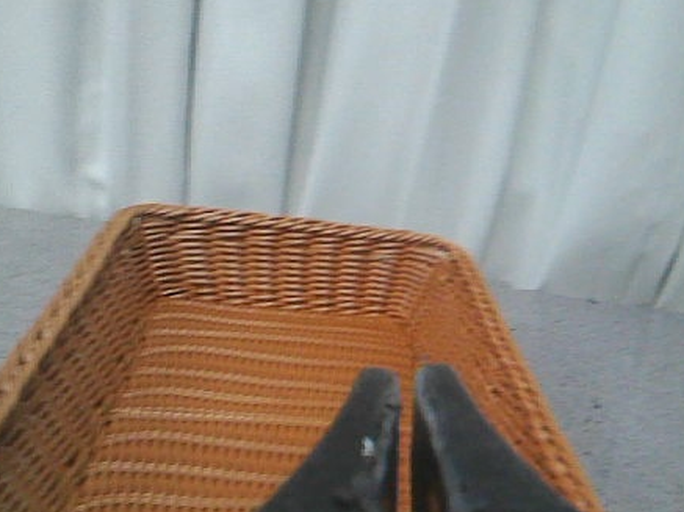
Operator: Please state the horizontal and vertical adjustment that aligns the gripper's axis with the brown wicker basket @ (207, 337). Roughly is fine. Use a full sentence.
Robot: The in-plane displacement from the gripper axis to the brown wicker basket @ (207, 337) amounts to 12 centimeters left and 15 centimeters down.
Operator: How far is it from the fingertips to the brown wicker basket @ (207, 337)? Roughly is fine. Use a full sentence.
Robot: The brown wicker basket @ (207, 337) is located 38 centimeters from the end effector's fingertips.
